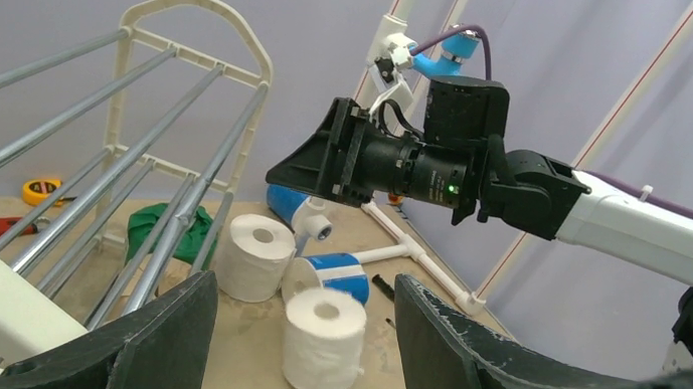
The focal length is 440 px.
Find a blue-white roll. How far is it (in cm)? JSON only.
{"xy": [331, 271], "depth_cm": 68.9}
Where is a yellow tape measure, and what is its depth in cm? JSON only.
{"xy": [37, 187], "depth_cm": 71.5}
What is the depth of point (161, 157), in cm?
81.3
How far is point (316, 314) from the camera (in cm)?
61.0
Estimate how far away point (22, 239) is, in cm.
64.3
